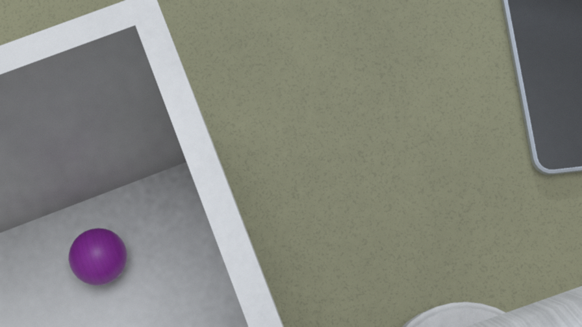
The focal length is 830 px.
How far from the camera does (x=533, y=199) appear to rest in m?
0.530

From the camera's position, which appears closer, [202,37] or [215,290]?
[215,290]

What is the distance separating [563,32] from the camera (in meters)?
0.547

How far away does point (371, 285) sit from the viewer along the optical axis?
0.518 metres

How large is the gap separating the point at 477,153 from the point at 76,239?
0.847ft

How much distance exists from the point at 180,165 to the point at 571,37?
0.271m

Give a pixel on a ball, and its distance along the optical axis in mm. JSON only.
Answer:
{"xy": [97, 256], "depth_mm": 486}

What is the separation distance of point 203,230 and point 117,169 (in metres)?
0.069

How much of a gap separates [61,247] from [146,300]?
0.065 meters

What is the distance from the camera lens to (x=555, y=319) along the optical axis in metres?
0.306

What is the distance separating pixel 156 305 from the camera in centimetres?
51.3

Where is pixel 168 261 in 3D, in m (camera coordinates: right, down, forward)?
(-0.077, 0.062, 0.520)

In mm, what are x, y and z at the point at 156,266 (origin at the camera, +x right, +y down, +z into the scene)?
(-84, 65, 519)

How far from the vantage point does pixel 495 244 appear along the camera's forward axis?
0.523m

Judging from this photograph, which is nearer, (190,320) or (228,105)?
(190,320)

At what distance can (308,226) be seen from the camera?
527mm

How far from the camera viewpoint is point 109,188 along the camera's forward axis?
20.64 inches
